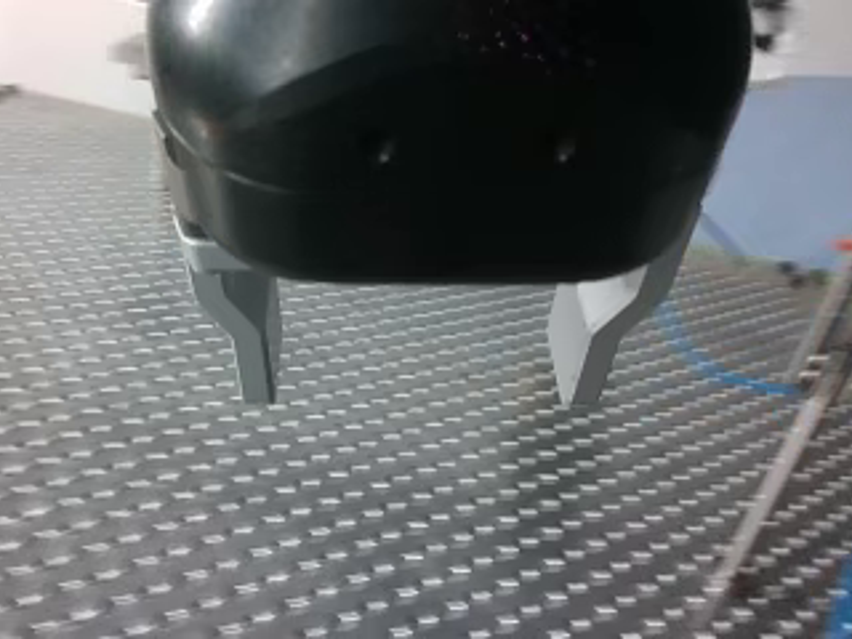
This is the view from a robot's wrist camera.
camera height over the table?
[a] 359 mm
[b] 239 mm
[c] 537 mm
b
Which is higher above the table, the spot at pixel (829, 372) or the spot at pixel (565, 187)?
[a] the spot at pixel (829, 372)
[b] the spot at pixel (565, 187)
b
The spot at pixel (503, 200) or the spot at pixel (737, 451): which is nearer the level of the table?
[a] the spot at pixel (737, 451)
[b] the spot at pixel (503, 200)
a
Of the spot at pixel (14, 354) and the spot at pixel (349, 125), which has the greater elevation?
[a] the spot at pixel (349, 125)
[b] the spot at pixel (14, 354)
a
